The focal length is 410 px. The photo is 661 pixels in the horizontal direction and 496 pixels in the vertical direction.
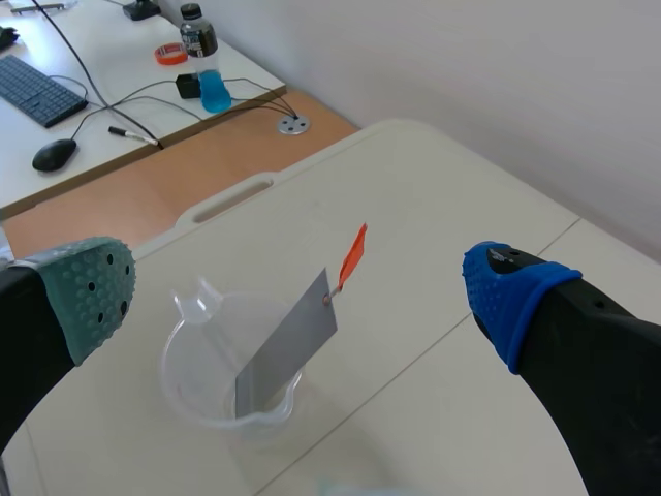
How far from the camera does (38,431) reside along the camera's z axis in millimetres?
314

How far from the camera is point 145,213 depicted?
2.504 feet

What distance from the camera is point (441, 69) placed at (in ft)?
2.138

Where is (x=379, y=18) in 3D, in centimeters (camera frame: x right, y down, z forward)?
(7.4, -39.4, 69.3)

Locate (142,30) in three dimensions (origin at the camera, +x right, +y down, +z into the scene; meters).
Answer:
(-0.597, -0.662, 1.226)

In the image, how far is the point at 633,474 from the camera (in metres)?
0.064

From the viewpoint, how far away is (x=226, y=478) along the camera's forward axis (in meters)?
0.291

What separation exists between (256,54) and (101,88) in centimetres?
40.7

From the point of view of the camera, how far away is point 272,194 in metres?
0.469

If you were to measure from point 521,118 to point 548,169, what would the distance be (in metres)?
0.087

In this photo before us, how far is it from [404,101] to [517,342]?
0.731 m

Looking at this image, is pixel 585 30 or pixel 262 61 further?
pixel 262 61

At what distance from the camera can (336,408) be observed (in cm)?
32.1

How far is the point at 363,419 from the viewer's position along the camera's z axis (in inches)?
12.40

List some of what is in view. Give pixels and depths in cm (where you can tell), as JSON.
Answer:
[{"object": "keyboard", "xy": [36, 91], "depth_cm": 99.8}, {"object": "beaker", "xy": [202, 384]}, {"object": "plate", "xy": [287, 346], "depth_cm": 26.4}]

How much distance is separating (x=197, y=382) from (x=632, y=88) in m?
0.547

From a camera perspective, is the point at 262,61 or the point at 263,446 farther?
the point at 262,61

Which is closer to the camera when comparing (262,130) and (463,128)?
(463,128)
